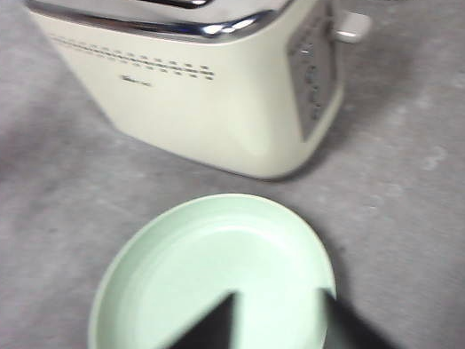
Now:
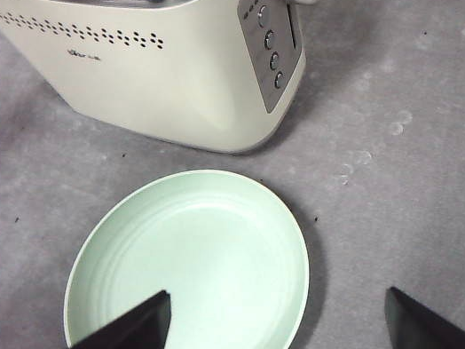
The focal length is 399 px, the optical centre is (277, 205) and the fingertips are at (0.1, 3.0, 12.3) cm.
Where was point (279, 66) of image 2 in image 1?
[317, 99]
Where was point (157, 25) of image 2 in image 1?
[210, 58]
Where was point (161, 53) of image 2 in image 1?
[209, 84]
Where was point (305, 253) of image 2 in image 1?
[331, 282]
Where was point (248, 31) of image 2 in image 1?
[292, 67]
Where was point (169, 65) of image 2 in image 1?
[216, 95]
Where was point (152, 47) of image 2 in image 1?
[202, 78]
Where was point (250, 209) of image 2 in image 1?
[279, 234]
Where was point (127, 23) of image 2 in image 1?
[182, 55]
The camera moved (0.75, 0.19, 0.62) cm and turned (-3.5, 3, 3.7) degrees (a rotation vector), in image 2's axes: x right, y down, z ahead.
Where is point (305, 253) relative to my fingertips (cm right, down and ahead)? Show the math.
In image 1: (331, 282)
Lens distortion: small
Without the rotation = (331, 282) rotated by (3.5, -3, -3.7) degrees = (313, 254)
Shift in x = 313 - 305 = 8 px, too small to triangulate
Depth by eye ≈ 31.0 cm
Right of the camera = (x - centre x) × depth / focal length = (305 - 277) × 31.0 / 399 = 2.2 cm
Down from the camera = (y - centre y) × depth / focal length = (253 - 205) × 31.0 / 399 = 3.7 cm
From the fingertips = (right, down, depth) - fingertips = (2.2, 3.7, 31.0) - (0.1, 3.0, 12.3) = (2.1, 0.7, 18.7) cm
Between the fingers? no
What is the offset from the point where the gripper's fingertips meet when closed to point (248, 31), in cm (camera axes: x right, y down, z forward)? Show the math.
In image 1: (292, 67)
Lens distortion: small, but the point shifts too little to triangulate reliably
Depth by eye ≈ 28.2 cm
Right of the camera = (x - centre x) × depth / focal length = (248 - 277) × 28.2 / 399 = -2.0 cm
Down from the camera = (y - centre y) × depth / focal length = (31 - 205) × 28.2 / 399 = -12.3 cm
From the fingertips = (right, down, depth) - fingertips = (-2.0, -12.3, 28.2) - (0.1, 3.0, 12.3) = (-2.1, -15.3, 15.9) cm
Between the fingers? no
